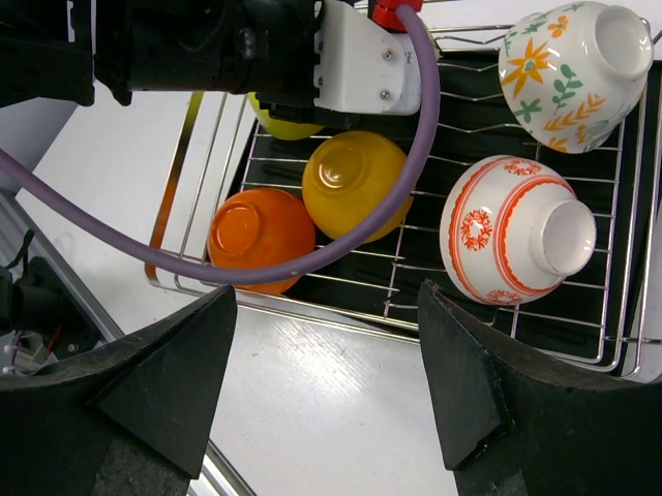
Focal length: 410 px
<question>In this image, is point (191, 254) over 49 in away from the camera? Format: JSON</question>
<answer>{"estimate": false}</answer>
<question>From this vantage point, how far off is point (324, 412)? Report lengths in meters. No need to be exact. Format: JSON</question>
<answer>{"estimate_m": 0.43}</answer>
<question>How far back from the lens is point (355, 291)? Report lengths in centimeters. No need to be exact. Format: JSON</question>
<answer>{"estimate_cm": 41}</answer>
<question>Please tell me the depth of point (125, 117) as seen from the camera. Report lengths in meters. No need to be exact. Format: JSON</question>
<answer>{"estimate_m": 0.65}</answer>
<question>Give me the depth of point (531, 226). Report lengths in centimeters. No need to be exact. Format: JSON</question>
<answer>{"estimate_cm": 26}</answer>
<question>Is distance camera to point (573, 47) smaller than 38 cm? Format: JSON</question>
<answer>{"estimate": true}</answer>
